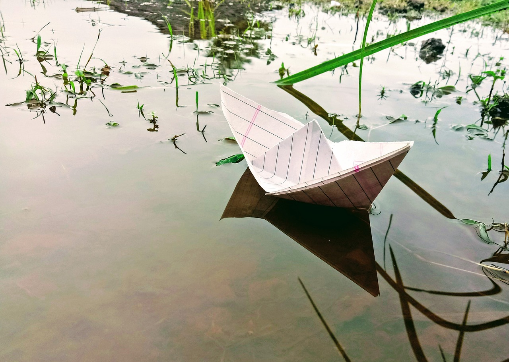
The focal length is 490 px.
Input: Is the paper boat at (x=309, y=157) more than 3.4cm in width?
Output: Yes.
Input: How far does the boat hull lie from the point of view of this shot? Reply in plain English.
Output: The distance between the lens and the boat hull is 45.3cm.
